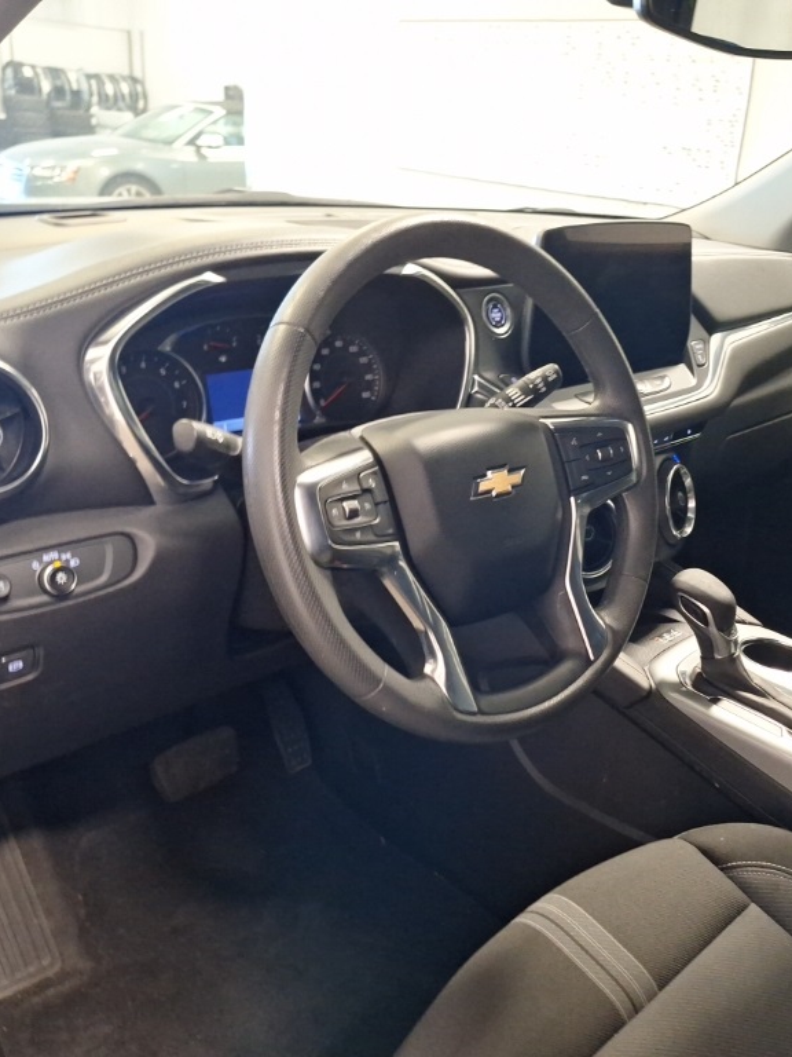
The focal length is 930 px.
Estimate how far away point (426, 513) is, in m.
0.647
